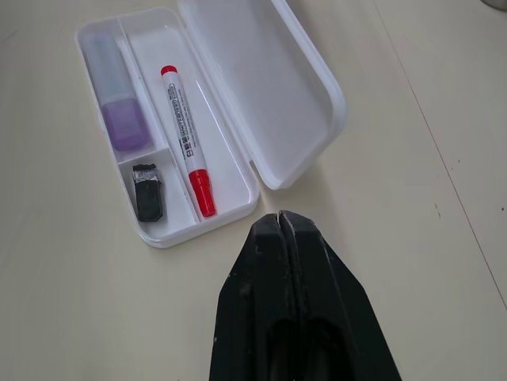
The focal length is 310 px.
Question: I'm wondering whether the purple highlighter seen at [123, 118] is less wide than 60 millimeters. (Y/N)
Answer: Y

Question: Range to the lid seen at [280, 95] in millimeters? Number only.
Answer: 184

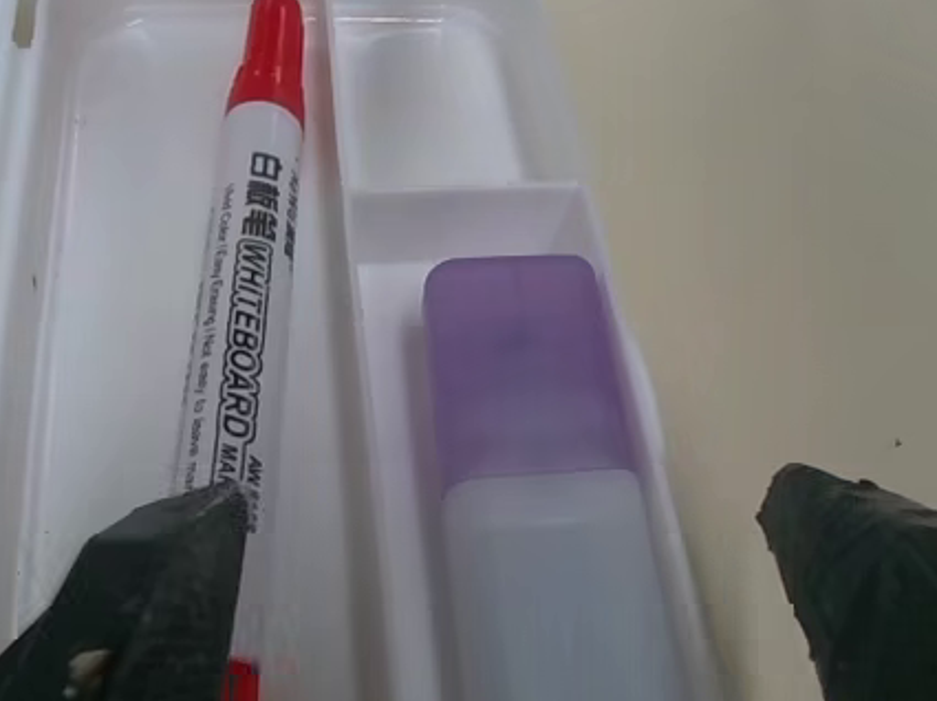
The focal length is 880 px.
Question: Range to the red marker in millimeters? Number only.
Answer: 132

